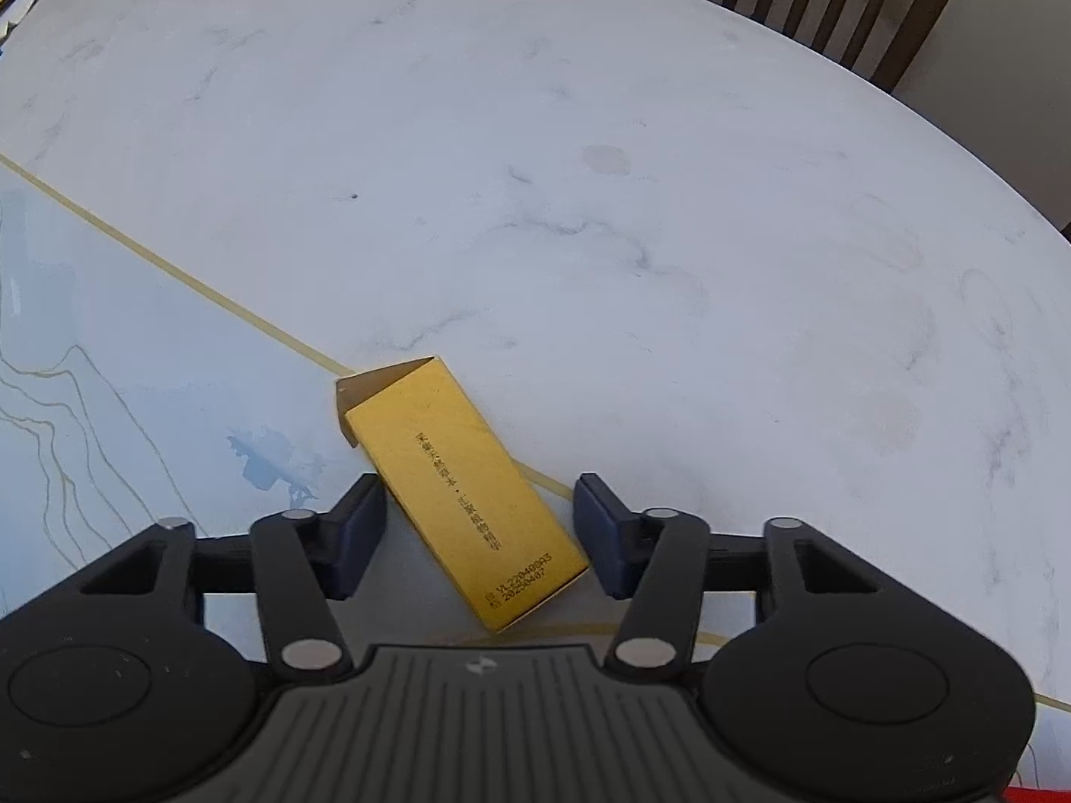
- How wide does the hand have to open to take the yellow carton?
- Approximately 1.2 in
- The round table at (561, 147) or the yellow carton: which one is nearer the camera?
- The yellow carton
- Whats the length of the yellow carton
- Approximately 2.8 in
